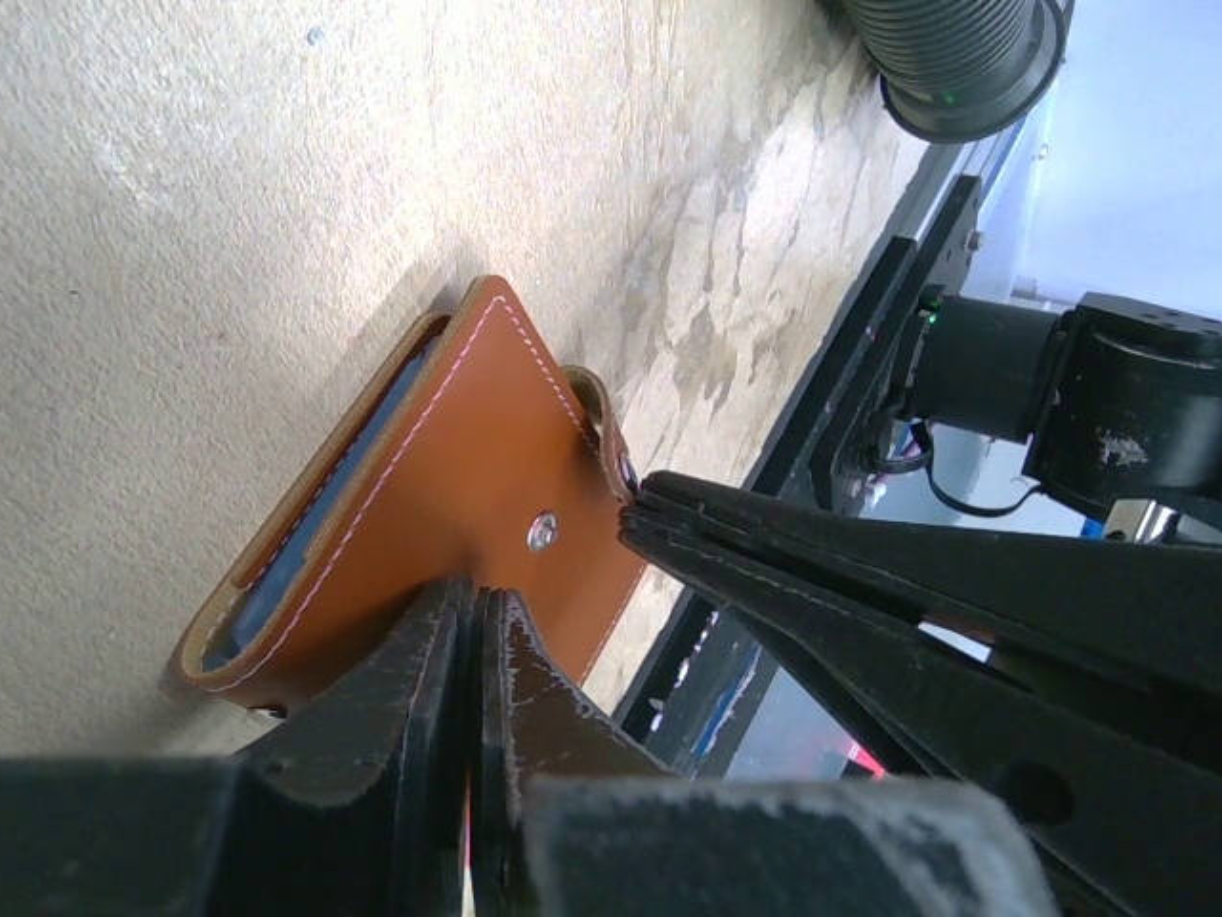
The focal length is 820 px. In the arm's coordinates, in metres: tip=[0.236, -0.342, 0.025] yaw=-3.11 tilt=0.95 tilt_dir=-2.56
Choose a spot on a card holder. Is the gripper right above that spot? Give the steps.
Card holder: pixel (468, 478)
Going straight down, the gripper lands at: (474, 600)
Gap right in the image ≈ 0.003 m
Gap up in the image ≈ 0.022 m
Image right, in the arm's axes = (cos(yaw), sin(yaw)) = (cos(-3.11), sin(-3.11)) = (-1.000, -0.032)
Image up, in the arm's axes = (-sin(yaw), cos(yaw)) = (0.032, -1.000)
Move = gap right · image right + gap up · image up = 0.003 · (-1.000, -0.032) + 0.022 · (0.032, -1.000) = (-0.002, -0.022) m
Goal = tip + move = (0.236, -0.342) + (-0.002, -0.022) = (0.234, -0.364) m
Distance to move = √((-0.002)² + (-0.022)²) = 0.022 m
Lined up (within 0.02 m)? 0.022 ≥ 0.02, so no
